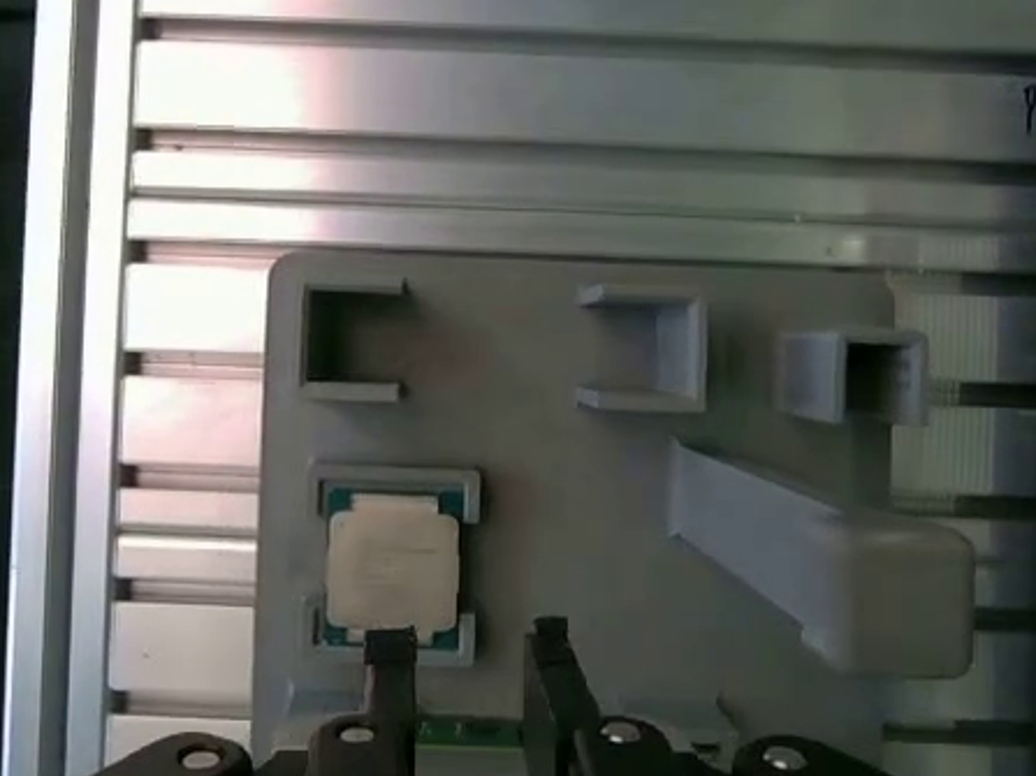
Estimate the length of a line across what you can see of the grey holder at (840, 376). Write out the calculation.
True span ≈ 4.6 cm
Edges: (777, 376), (925, 376)
Span in the image = 925 - 777 = 148 px
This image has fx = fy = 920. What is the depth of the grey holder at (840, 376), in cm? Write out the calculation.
Distance from the camera = focal length × true span / span in the image = 920 × 4.6 / 148 = 28.6 cm
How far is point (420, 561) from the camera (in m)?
0.302
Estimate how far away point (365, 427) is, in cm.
31.8
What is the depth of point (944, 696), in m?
0.322
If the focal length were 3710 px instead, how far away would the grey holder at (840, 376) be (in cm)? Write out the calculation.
Distance from the camera = focal length × true span / span in the image = 3710 × 4.6 / 148 = 115.3 cm
